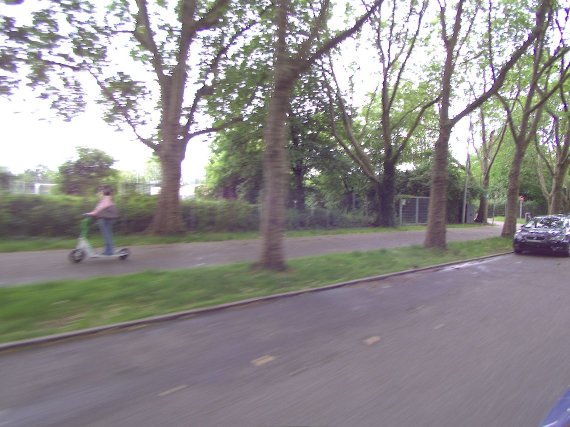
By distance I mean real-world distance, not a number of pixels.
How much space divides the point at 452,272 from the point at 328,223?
12.2 m

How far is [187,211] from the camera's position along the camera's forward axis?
56.2ft

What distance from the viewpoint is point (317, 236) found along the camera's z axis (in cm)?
1560

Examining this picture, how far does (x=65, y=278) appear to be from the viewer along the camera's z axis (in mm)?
6717

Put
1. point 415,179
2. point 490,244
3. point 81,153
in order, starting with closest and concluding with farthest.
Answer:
point 490,244, point 81,153, point 415,179

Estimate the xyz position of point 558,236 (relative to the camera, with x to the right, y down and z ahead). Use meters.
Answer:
(9.54, 0.79, 12.00)

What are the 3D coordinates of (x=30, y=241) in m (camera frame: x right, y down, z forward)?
(-7.45, 0.78, 10.66)

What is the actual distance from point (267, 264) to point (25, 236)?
883 cm

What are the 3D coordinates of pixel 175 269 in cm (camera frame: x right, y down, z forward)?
(-238, 117, 779)

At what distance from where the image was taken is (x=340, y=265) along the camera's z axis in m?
9.01

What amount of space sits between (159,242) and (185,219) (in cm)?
452

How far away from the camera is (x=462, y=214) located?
30575 mm

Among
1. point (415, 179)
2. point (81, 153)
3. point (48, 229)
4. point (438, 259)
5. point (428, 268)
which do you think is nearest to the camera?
point (428, 268)

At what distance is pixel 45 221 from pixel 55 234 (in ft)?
1.89

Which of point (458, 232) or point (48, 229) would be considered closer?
point (48, 229)

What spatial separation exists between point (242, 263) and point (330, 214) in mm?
14381

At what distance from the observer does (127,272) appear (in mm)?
7289

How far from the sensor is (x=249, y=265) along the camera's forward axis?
8.09 metres

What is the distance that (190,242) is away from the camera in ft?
40.4

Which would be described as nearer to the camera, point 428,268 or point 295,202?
point 428,268

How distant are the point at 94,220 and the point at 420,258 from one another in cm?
893

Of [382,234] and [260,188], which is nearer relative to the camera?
[382,234]

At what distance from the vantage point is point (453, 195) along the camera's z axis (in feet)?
95.8
